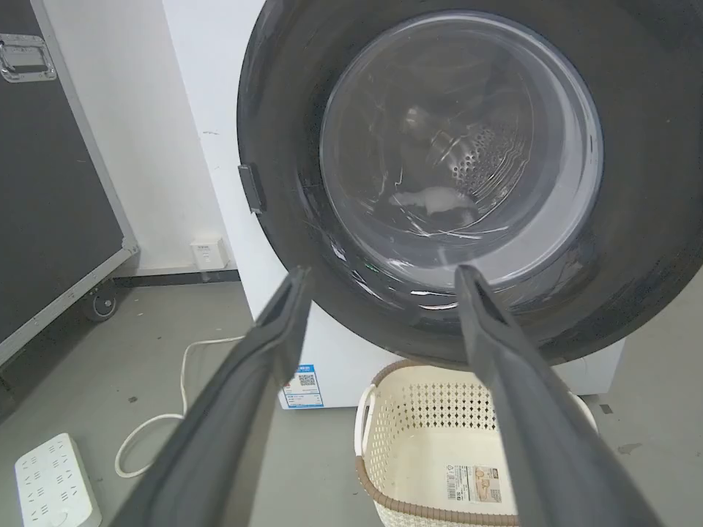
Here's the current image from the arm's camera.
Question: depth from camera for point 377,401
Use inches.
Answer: 22.2 inches

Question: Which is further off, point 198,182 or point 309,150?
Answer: point 198,182

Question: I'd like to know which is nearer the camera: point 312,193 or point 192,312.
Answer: point 312,193

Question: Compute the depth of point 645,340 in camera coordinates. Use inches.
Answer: 28.7 inches

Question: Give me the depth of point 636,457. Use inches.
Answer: 20.9 inches

